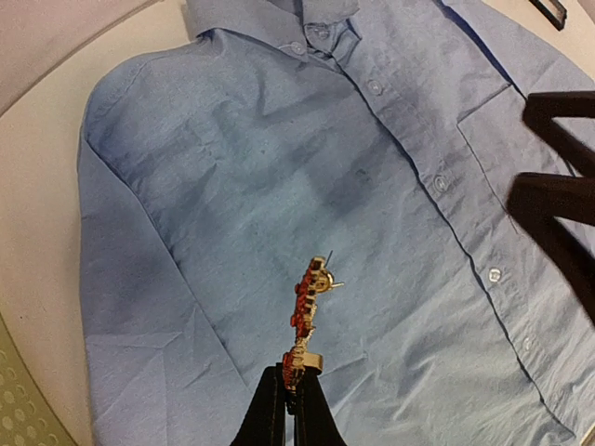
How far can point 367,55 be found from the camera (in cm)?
22.4

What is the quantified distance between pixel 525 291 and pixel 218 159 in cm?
27.7

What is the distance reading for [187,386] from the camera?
0.184m

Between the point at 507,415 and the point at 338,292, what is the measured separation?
0.218 m

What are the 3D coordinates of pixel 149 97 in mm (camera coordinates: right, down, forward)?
(-97, -84, 196)

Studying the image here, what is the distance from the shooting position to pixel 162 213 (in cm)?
19.9

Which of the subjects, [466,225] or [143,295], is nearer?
[143,295]

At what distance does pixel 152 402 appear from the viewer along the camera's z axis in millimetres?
179

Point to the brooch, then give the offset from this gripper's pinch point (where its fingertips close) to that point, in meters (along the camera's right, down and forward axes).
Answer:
(307, 311), offset (0.006, -0.022, 0.006)

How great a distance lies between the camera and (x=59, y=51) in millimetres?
211

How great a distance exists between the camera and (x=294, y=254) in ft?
0.672

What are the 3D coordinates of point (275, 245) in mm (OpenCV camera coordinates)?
(-8, 18, 204)

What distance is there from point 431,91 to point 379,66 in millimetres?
49

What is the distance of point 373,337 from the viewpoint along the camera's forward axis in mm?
204

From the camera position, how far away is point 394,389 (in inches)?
7.87

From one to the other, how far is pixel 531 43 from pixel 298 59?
0.288 metres

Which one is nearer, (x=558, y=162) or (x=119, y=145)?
(x=119, y=145)

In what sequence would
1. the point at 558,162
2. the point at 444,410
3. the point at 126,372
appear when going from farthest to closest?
the point at 558,162 > the point at 444,410 > the point at 126,372
